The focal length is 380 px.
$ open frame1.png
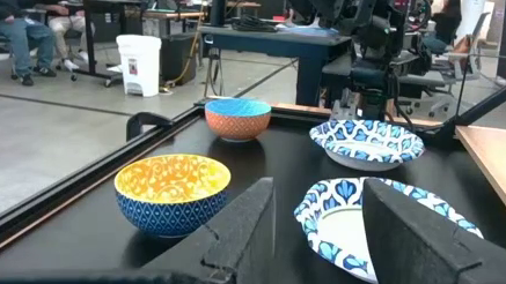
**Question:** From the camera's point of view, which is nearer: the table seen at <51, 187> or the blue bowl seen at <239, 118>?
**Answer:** That would be the table.

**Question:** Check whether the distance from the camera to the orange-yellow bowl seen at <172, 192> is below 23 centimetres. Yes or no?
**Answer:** No.

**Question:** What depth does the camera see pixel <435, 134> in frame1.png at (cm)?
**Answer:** It's 69.3 centimetres away.

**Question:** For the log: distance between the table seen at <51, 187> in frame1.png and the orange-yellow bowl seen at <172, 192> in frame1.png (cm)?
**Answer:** approx 14.7 centimetres

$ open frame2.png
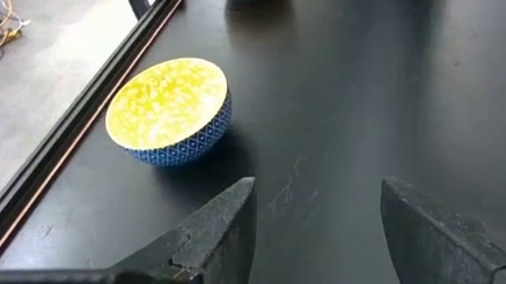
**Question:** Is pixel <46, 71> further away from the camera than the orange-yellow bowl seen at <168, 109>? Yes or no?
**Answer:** Yes.

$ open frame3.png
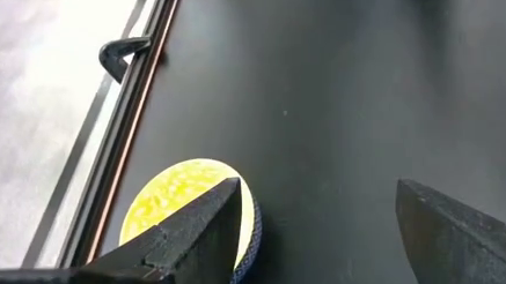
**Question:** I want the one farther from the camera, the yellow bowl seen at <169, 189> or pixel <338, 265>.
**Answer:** The yellow bowl seen at <169, 189>, it's more distant.

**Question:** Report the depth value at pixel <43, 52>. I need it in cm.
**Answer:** Somewhere near 235.0 centimetres.

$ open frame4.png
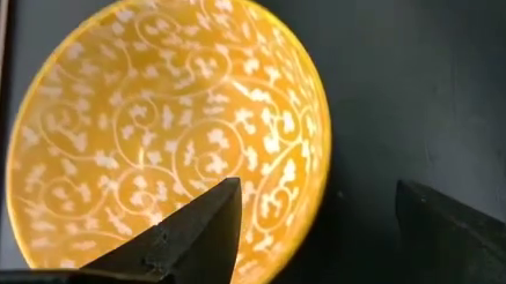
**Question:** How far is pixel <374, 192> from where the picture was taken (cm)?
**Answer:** Depth: 16.2 centimetres.

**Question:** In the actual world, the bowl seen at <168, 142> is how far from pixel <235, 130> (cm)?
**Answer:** About 3.3 centimetres apart.

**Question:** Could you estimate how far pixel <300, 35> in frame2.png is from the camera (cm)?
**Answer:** That's 46.2 centimetres.

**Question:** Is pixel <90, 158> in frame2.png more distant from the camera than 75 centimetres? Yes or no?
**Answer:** No.

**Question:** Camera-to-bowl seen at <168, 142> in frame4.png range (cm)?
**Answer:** It's 17.9 centimetres away.

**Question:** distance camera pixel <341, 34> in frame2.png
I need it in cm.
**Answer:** Its depth is about 44.3 centimetres.

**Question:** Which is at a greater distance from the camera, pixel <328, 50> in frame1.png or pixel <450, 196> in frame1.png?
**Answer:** Pixel <328, 50> in frame1.png sits farther back.

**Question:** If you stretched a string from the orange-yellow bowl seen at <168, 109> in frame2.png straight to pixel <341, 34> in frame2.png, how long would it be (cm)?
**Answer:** Around 22.2 centimetres.

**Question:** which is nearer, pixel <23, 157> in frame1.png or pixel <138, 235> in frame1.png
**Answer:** Pixel <138, 235> in frame1.png is closer.

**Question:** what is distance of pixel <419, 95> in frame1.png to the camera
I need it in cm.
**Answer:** It's 105.4 centimetres away.

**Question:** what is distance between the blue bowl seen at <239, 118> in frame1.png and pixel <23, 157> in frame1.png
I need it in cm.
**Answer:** Close to 250.2 centimetres.

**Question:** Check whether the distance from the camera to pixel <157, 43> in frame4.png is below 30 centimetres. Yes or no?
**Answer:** Yes.

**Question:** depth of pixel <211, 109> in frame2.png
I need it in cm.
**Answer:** Somewhere near 40.2 centimetres.

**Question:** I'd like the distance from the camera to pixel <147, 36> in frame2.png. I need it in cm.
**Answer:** Its depth is about 54.4 centimetres.

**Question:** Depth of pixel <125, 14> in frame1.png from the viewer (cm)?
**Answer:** 493.5 centimetres from the camera.

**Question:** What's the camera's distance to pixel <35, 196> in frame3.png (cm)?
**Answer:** Maybe 175.3 centimetres.

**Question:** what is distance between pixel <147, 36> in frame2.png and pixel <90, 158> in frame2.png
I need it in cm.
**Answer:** roughly 20.9 centimetres

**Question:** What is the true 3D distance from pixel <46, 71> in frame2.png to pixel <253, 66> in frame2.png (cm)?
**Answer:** About 214.9 centimetres.

